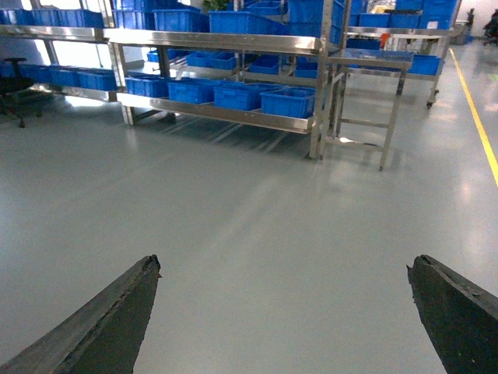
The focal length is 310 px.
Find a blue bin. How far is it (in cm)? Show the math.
Location: (294, 103)
Edges: (261, 103), (313, 103)
Size in the image = 313 − 261 = 52 px
Actual size ≈ 39.9 cm
Depth = focal length × actual size / size in the image = 310 × 39.9 / 52 = 237.9 cm
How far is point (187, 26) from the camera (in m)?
2.33
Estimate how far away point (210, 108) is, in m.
2.56
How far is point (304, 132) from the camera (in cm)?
231.6
